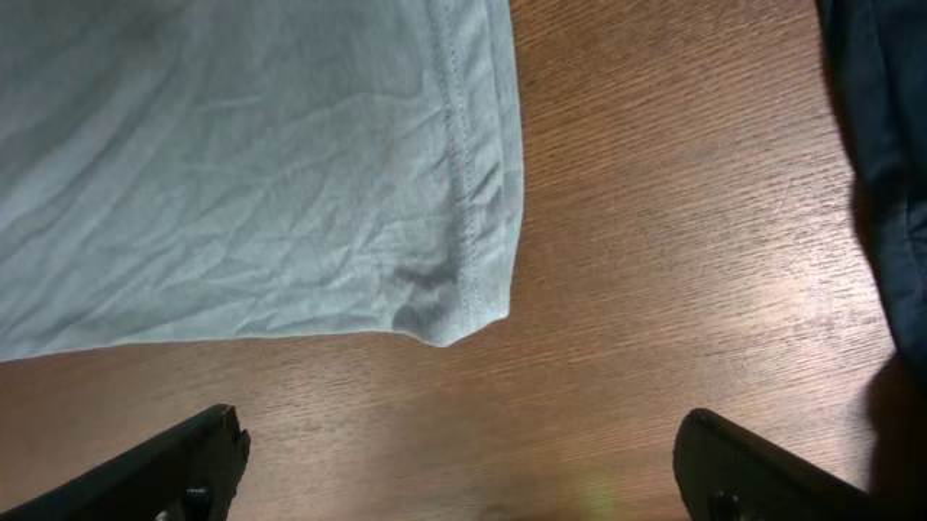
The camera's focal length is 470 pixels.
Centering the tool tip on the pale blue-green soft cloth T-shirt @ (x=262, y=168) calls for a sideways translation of 3.6 inches to the left.
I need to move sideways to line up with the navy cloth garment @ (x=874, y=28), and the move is 5.2 inches to the right.
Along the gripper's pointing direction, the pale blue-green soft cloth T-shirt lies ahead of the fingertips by 5.5 inches.
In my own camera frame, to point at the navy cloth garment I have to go up.
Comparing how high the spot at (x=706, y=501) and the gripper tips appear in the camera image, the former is lower.
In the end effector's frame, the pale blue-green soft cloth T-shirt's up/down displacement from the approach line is 0.8 inches up.
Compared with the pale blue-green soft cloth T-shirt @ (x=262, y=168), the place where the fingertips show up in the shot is lower.
